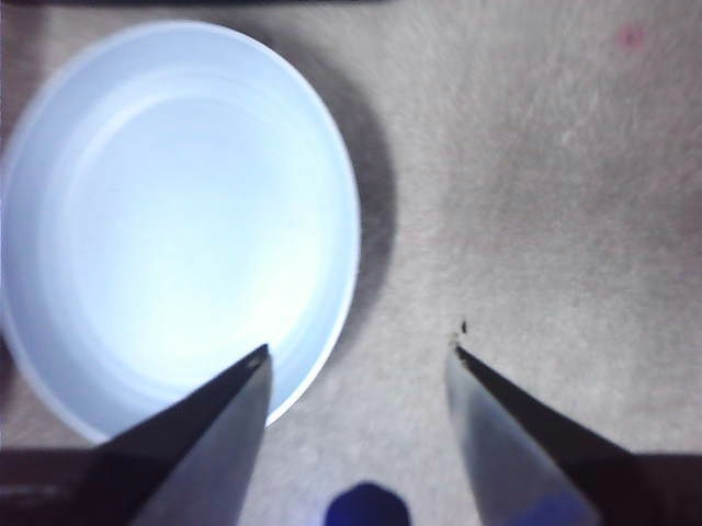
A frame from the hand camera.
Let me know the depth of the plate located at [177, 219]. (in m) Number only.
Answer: 0.259
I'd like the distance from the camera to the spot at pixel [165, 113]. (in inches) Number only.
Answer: 10.3
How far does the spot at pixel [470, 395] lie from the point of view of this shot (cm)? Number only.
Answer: 11.1
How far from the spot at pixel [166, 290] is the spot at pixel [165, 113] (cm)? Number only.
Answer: 9.3
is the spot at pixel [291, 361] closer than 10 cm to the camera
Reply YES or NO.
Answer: NO
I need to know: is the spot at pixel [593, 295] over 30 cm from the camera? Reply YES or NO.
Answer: NO
